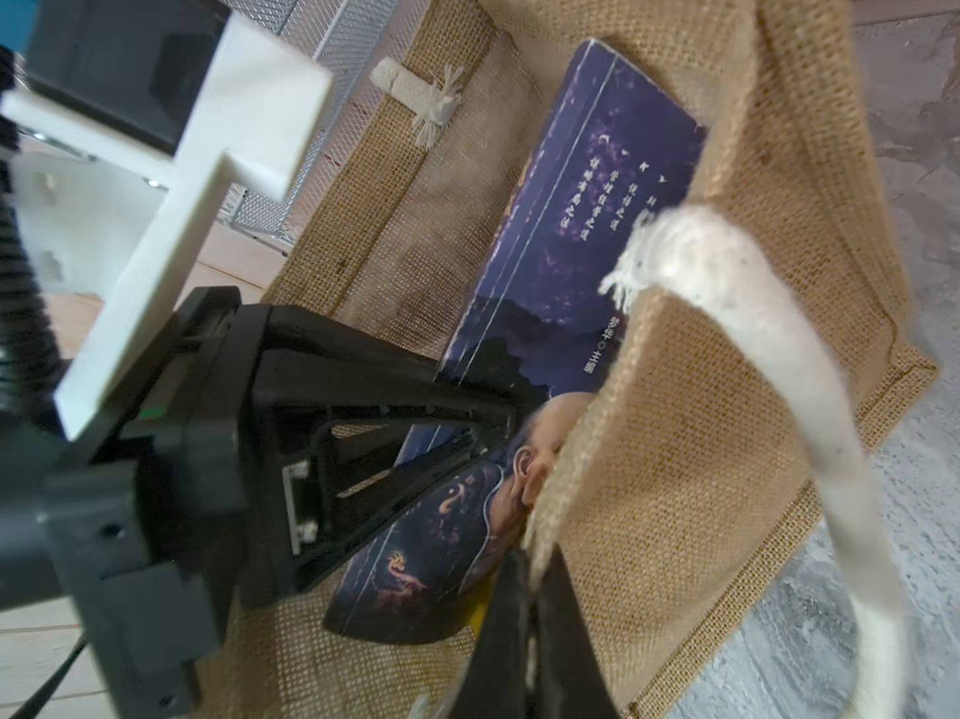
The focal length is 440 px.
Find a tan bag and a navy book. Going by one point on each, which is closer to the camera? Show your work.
Tan bag: at (764, 74), depth: about 7.9 cm
Navy book: at (535, 343), depth: about 14.8 cm
Comparison: 7.9 < 14.8
Answer: tan bag
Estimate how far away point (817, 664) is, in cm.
22.0
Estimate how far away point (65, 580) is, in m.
0.084
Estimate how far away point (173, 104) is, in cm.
10.0
